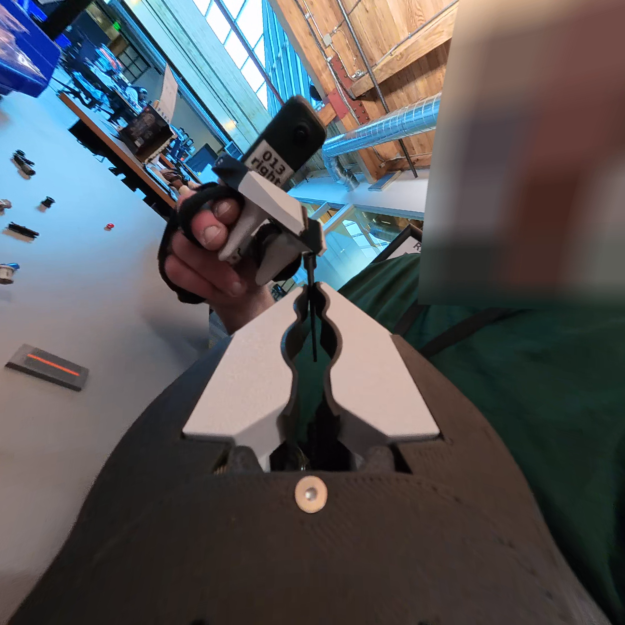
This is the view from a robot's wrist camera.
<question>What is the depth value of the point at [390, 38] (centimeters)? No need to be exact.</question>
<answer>~295 cm</answer>
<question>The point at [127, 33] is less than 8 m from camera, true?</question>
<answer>yep</answer>
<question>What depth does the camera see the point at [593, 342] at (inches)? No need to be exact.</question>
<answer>~8 in</answer>
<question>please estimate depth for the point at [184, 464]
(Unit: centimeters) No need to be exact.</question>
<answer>~6 cm</answer>
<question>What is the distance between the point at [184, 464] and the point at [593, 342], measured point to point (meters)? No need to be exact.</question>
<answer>~0.29 m</answer>
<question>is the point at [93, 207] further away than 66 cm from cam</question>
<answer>nope</answer>
